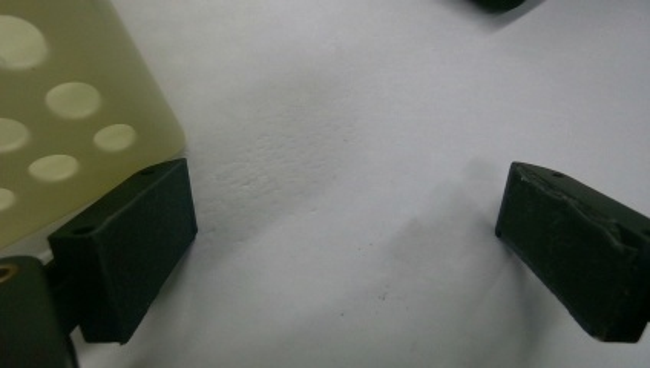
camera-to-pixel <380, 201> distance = 0.101 meters
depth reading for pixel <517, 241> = 0.081 meters
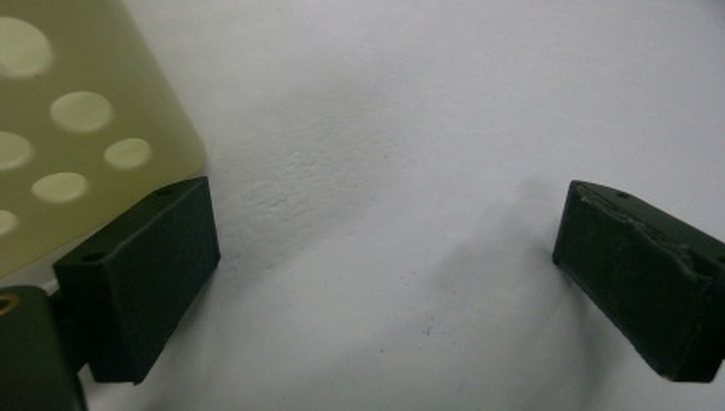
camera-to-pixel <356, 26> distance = 0.132 meters
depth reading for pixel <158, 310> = 0.068 meters
